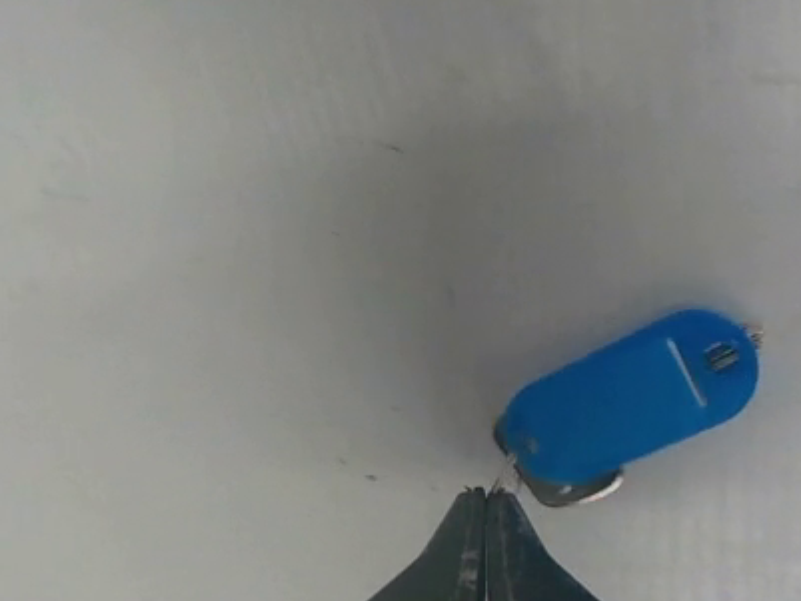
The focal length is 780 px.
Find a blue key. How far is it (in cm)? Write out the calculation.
Pixel: (628, 402)
Endpoints: (513, 467), (758, 340)
Span in pixels = √((758 − 513)² + (467 − 340)²) = 276 px
Real span ≈ 5.1 cm
Depth = focal length × real span / span in pixels = 780 × 5.1 / 276 = 14.4 cm
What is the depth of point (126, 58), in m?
0.135
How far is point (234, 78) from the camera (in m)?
0.132
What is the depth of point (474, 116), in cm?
12.8
